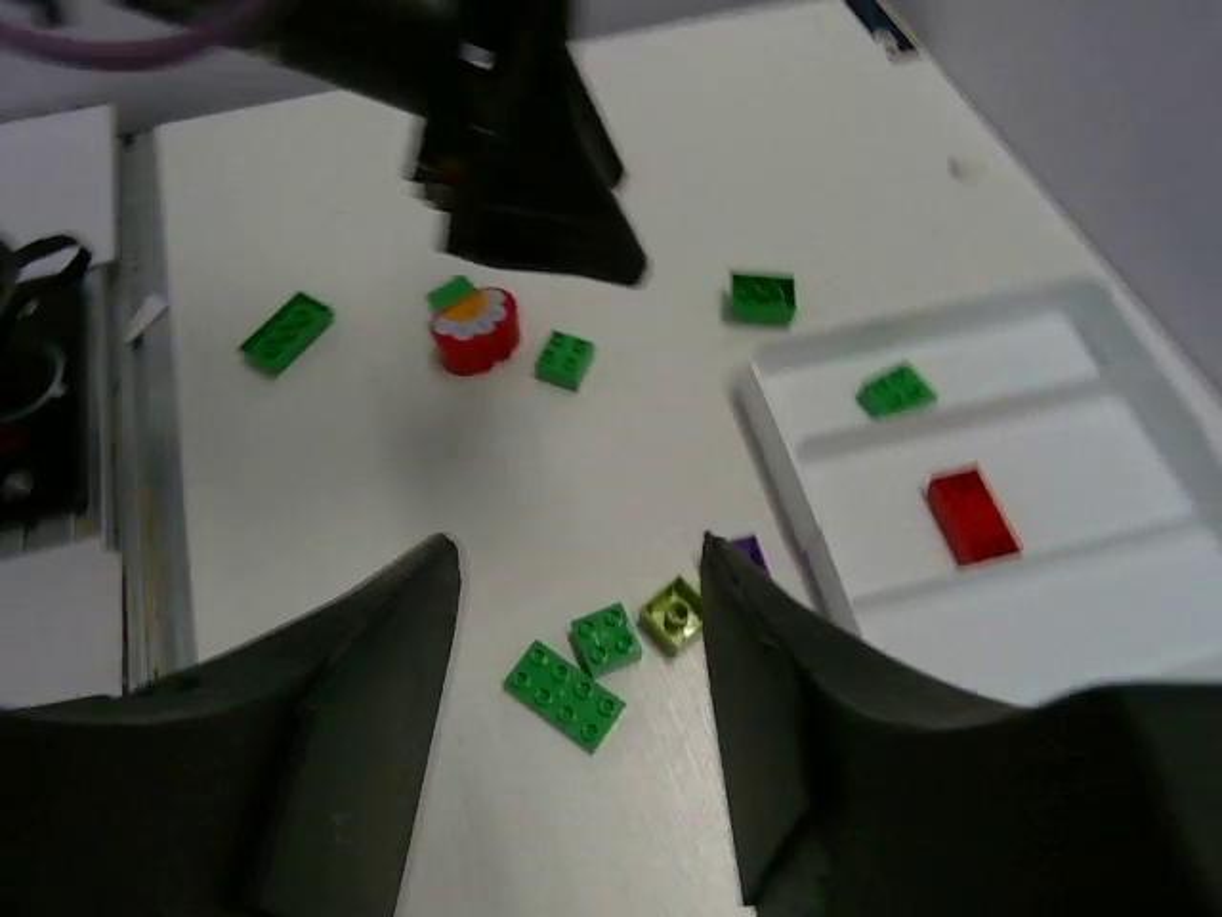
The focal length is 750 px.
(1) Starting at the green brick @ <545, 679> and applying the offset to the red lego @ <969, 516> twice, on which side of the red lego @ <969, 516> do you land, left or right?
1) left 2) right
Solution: 2
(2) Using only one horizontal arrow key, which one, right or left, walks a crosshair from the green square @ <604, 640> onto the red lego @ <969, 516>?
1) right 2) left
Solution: 1
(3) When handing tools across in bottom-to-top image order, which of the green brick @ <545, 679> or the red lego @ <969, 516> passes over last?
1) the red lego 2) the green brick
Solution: 1
